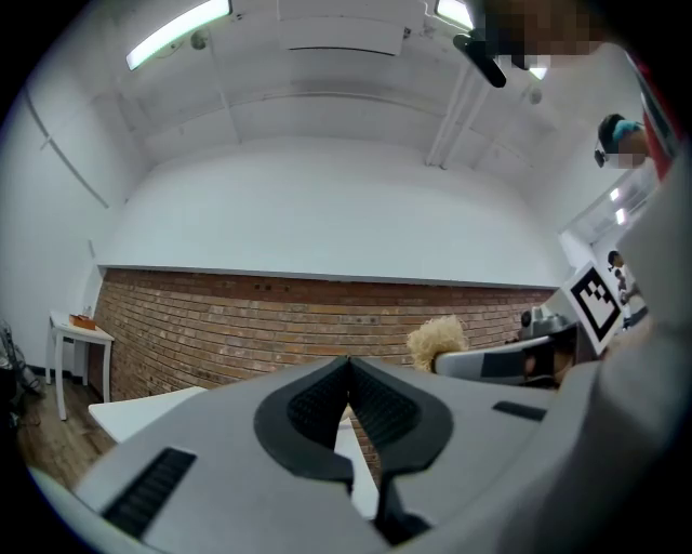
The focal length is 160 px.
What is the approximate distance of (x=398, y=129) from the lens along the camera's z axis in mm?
1433

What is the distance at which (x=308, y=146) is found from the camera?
143.3cm

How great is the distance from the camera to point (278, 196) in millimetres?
1106

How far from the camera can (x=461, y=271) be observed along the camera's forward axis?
39.21 inches

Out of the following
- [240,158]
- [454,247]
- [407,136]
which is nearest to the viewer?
[454,247]

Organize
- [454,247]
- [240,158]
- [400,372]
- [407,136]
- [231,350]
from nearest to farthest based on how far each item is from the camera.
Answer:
[400,372], [231,350], [454,247], [240,158], [407,136]

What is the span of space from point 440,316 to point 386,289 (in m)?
0.424

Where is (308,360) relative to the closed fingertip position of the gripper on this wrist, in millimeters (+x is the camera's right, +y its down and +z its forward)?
(-217, 420, 732)

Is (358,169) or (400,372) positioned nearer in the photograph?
(400,372)

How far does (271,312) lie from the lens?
927 mm

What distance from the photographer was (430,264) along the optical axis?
98.9cm

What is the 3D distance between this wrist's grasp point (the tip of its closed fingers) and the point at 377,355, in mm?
892

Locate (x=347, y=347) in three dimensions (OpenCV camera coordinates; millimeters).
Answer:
(9, 410, 889)

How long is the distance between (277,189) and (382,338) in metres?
1.303

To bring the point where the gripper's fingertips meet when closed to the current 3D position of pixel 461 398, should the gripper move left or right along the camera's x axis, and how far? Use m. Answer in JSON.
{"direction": "right", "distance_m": 0.036}

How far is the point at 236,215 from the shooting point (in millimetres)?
1012

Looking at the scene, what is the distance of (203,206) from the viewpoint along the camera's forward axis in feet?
3.399

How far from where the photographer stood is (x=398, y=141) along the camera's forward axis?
61.32 inches

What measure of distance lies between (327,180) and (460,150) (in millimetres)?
1837

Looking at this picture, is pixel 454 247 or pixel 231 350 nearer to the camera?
pixel 231 350

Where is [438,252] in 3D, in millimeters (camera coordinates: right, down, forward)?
(637, -163, 1035)

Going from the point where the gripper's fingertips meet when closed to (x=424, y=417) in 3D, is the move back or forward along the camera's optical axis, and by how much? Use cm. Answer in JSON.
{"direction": "back", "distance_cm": 6.8}

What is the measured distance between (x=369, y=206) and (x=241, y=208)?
3.117ft

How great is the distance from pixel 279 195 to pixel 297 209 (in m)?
0.227

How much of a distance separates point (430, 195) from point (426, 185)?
138mm

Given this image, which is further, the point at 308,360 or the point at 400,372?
the point at 308,360

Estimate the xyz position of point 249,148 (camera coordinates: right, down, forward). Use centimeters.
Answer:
(-108.3, -142.9, 139.1)
